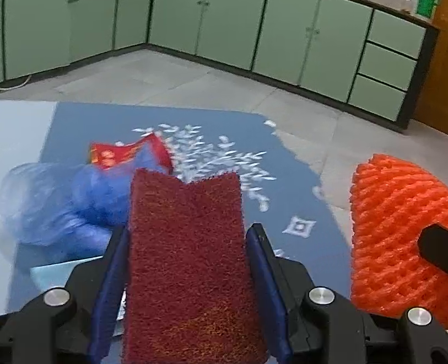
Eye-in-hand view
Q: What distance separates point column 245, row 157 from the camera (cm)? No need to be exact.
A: About 43 cm.
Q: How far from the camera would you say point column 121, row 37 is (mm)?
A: Looks like 2242 mm.
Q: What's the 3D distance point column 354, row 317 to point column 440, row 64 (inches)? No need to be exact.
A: Around 113 in.
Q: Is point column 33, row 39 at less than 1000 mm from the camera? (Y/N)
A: N.
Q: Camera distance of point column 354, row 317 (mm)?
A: The depth is 71 mm.
